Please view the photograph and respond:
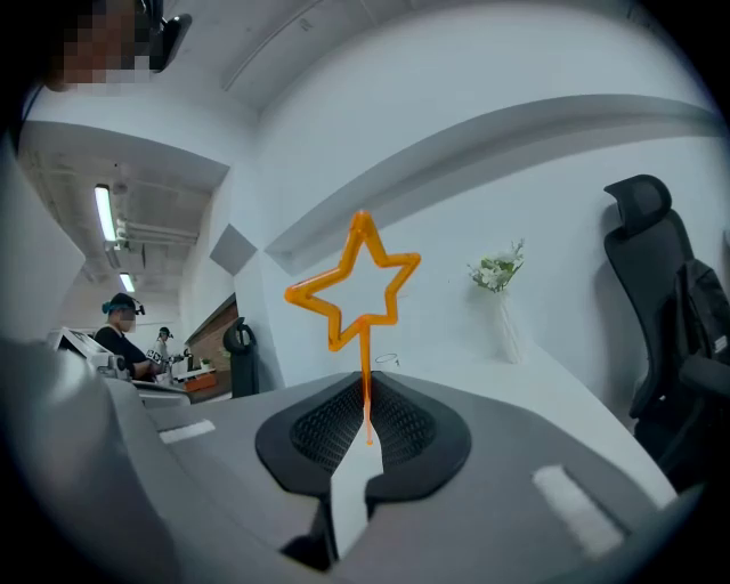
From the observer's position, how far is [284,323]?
80.6 cm

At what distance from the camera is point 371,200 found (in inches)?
27.09

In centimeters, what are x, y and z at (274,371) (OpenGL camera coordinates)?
(-44.8, -39.8, -73.4)

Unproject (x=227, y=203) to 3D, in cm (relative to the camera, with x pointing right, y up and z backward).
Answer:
(-78.1, 48.3, -75.4)

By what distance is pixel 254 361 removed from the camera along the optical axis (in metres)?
0.59

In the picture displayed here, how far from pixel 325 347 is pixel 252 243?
0.66m

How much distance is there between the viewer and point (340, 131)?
22.73 inches

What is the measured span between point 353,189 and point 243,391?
986 millimetres

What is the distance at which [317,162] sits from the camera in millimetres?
632

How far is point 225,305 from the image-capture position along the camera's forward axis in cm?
131.2

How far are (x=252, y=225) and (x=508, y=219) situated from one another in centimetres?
115.0

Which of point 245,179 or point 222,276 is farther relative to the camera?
point 222,276

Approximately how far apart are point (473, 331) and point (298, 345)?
0.79 m

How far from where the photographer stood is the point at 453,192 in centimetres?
53.3

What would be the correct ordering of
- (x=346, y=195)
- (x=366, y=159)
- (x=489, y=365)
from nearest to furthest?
(x=489, y=365)
(x=366, y=159)
(x=346, y=195)

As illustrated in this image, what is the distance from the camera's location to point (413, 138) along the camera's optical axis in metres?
0.43

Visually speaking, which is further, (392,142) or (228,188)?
(228,188)
